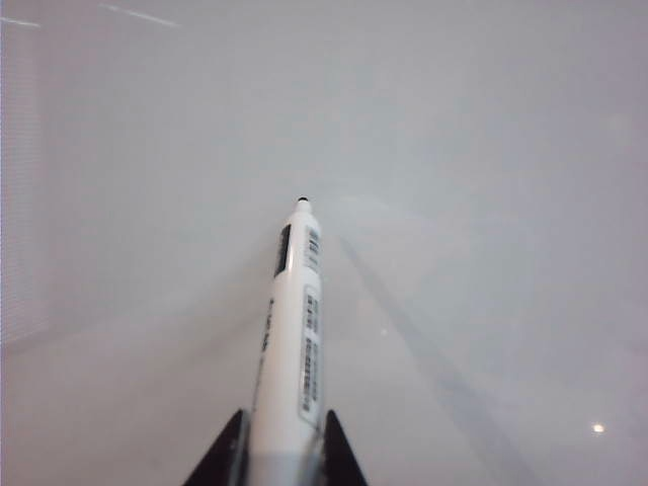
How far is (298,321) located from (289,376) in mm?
19

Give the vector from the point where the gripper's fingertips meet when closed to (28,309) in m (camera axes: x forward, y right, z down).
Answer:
(0.225, -0.200, 0.010)

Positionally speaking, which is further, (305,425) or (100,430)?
(100,430)

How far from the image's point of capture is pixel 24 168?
0.964 ft

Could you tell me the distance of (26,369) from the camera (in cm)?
33.6

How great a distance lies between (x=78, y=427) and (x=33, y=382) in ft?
0.162

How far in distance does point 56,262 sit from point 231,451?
269mm

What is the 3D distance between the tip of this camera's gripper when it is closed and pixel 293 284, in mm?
43

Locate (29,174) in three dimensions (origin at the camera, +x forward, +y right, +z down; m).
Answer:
(0.292, -0.190, -0.042)

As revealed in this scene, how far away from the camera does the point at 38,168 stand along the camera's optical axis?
0.287 meters

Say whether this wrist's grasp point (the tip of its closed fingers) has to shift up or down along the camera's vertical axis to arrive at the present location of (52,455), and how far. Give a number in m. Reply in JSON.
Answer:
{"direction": "down", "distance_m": 0.123}

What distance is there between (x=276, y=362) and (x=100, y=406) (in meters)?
0.260

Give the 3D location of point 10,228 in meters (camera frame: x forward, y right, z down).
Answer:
(0.311, -0.215, -0.009)

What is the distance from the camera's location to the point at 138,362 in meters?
0.281

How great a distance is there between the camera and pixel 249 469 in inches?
3.22

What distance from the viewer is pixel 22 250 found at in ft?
1.020

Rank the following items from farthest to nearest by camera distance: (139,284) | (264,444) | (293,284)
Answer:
(139,284) → (293,284) → (264,444)

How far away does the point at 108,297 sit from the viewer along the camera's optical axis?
28.2 cm

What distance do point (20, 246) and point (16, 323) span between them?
6.0 cm

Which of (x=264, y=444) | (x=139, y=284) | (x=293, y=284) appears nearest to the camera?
(x=264, y=444)

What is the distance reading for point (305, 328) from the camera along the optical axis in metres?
0.118

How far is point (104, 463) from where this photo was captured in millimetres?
319

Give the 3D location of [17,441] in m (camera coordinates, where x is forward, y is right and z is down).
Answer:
(0.361, -0.246, 0.158)

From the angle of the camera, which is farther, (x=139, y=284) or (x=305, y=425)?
(x=139, y=284)

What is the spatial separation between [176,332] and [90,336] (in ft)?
0.252
